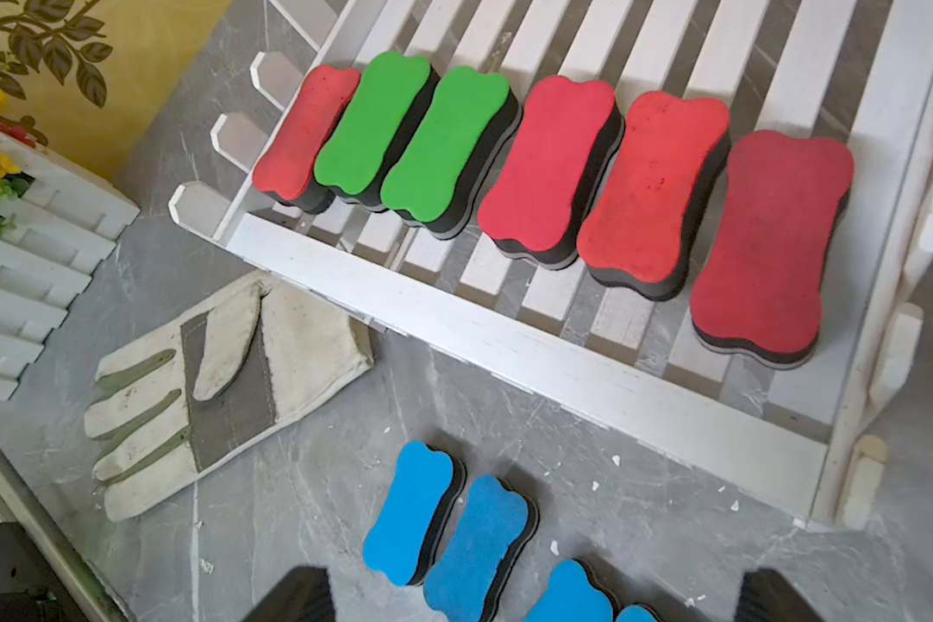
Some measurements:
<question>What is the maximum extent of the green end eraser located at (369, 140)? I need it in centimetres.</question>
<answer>7</answer>
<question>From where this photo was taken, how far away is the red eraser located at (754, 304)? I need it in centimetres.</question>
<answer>18</answer>
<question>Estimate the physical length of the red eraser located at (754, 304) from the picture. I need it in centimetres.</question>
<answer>7</answer>
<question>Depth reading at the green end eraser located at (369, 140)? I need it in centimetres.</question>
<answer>27</answer>
